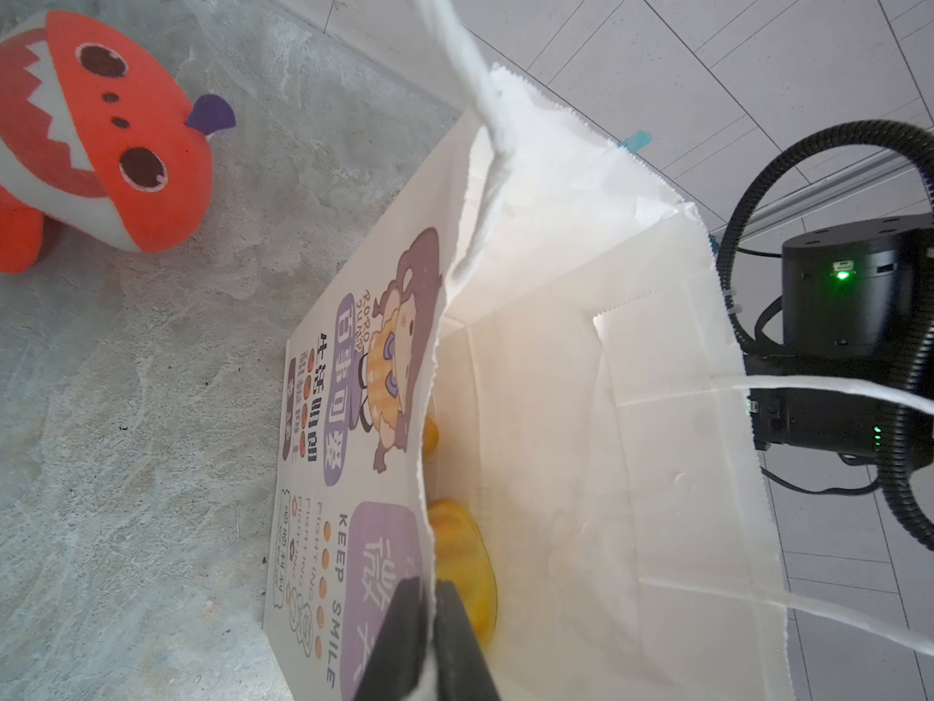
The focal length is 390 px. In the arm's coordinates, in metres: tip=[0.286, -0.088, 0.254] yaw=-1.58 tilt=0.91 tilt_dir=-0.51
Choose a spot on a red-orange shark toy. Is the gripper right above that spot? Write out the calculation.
Red-orange shark toy: at (50, 122)
Where the gripper would land: (369, 567)
Error right in the image: about -0.137 m
Error up in the image: about 0.196 m
Image right, in the arm's axes = (cos(yaw), sin(yaw)) = (cos(-1.58), sin(-1.58)) = (-0.009, -1.000)
Image up, in the arm's axes = (-sin(yaw), cos(yaw)) = (1.000, -0.009)
Move = error right * image right + error up * image up = -0.137 * (-0.009, -1.000) + 0.196 * (1.000, -0.009) = (0.197, 0.135) m
Goal = tip + move = (0.286, -0.088) + (0.197, 0.135) = (0.483, 0.047) m
Distance to move = sqrt(0.197^2 + 0.135^2) = 0.239 m
Lined up (within 0.02 m)? 0.239 >= 0.02, so no
